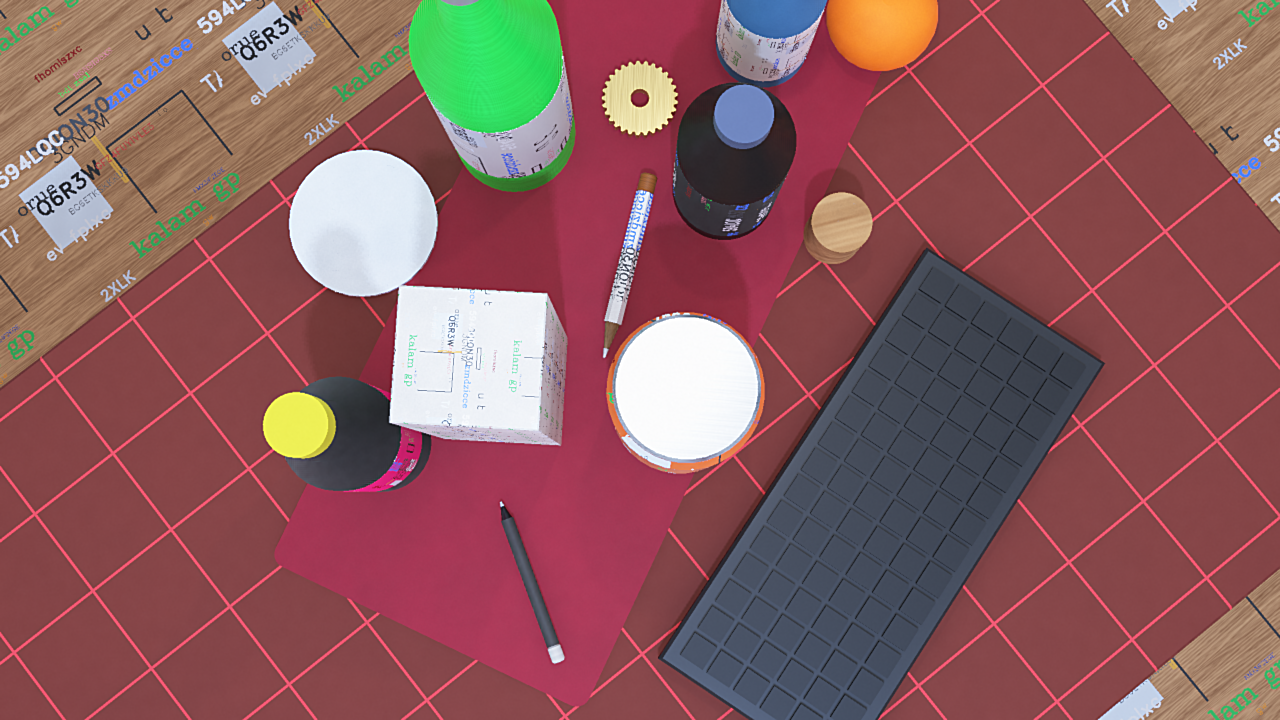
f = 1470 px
**How far is the cylinder at <837, 228> away from the pencil at <628, 257>?
(A) 9.1 inches
(B) 16.1 inches
(C) 5.1 inches**
(C)

**Distance of the cylinder at <837, 228> from the lens?
(A) 34.5 inches
(B) 12.4 inches
(C) 20.7 inches**
(A)

**How far apart are the keyboard at <883, 504> and the pen at <531, 586> in real space, point to point?
(A) 18.4 inches
(B) 4.0 inches
(C) 39.3 inches
(D) 8.6 inches**
(D)

**Say the depth of the keyboard at <883, 504>.
(A) 17.7 inches
(B) 35.0 inches
(C) 49.3 inches
(D) 24.9 inches**
(B)

**Please estimate how far the surface at <489, 395> lies from the surface at <690, 420>.
(A) 4.6 inches
(B) 7.9 inches
(C) 2.7 inches
(D) 13.5 inches**
(A)

